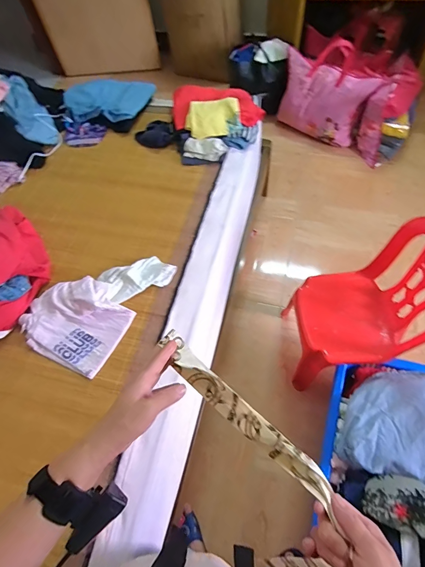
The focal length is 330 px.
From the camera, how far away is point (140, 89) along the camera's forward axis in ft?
4.505

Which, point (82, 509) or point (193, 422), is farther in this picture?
point (193, 422)

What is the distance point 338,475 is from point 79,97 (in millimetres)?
1609

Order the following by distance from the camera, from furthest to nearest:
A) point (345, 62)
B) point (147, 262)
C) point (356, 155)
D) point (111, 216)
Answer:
point (356, 155) > point (345, 62) > point (111, 216) > point (147, 262)

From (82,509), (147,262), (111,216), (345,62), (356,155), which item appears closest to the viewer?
(82,509)

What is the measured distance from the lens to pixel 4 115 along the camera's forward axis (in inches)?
48.75

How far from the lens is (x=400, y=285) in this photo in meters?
1.026

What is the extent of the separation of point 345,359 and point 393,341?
15.3 cm

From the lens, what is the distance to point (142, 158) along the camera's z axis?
1229 millimetres

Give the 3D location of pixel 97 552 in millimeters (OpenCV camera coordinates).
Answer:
(-224, 527, 654)

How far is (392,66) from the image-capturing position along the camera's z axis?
5.796ft

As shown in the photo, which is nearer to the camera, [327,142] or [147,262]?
[147,262]

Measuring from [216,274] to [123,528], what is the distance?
2.129 feet

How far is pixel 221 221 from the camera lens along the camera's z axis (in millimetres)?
1074

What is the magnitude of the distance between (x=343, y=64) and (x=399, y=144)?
1.642 ft

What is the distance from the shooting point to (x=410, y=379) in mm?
1005

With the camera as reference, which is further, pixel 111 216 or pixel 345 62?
pixel 345 62

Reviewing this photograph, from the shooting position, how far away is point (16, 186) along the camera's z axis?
4.013 feet

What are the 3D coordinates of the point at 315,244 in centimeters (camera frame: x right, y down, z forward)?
(47.9, -18.2, 156.1)

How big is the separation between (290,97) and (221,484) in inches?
74.45

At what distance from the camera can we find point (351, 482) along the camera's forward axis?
913mm

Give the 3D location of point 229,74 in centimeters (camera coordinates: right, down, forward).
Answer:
(11.7, -141.0, 225.7)

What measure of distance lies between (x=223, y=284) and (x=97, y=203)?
0.524 metres
